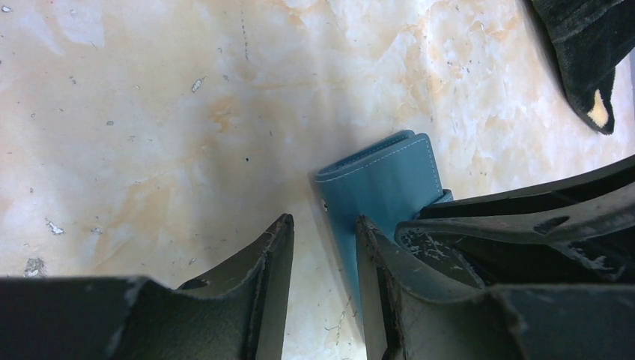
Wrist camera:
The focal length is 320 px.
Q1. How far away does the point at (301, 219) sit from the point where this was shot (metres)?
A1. 0.158m.

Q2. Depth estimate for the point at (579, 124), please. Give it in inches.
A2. 12.8in.

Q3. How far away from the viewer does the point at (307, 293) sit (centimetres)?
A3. 16.0cm.

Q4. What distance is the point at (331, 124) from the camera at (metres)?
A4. 0.167m.

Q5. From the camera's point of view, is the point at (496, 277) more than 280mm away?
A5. No.

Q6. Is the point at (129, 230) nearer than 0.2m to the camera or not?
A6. Yes.

